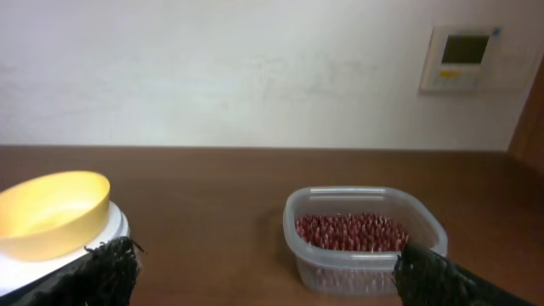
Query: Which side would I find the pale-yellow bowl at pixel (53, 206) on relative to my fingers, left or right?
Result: Left.
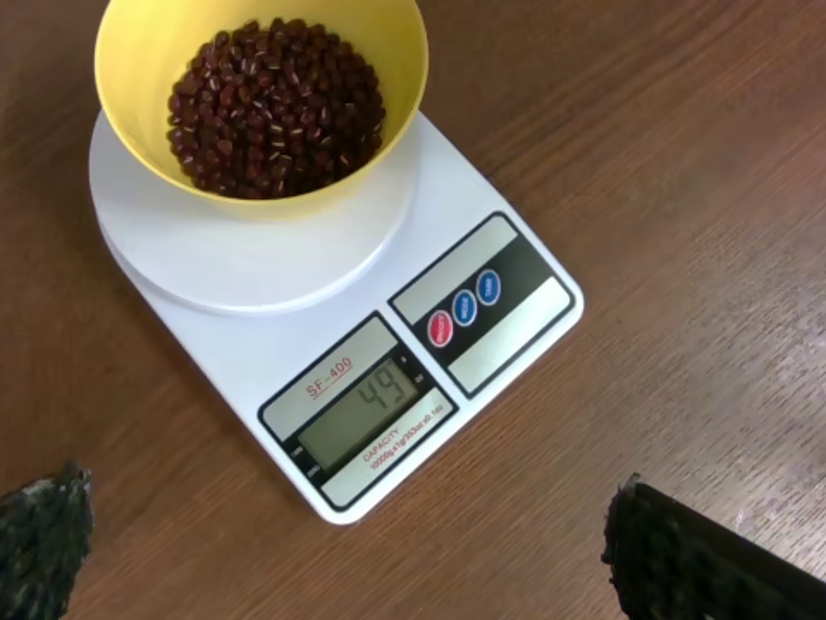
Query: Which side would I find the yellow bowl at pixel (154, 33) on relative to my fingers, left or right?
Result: Left.
